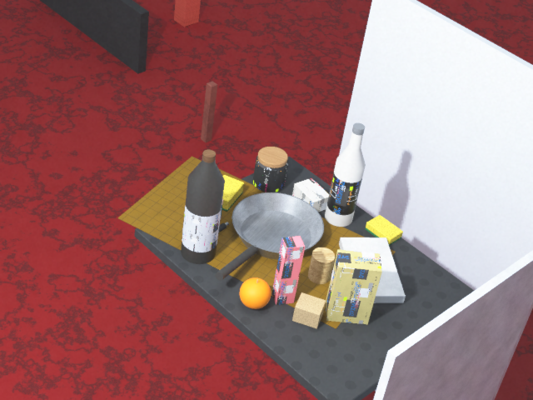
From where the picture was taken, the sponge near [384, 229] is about 261 cm away.
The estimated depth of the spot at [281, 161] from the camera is 266 cm.
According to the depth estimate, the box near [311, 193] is 266 cm from the camera.
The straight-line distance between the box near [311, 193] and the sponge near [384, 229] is 22 cm.
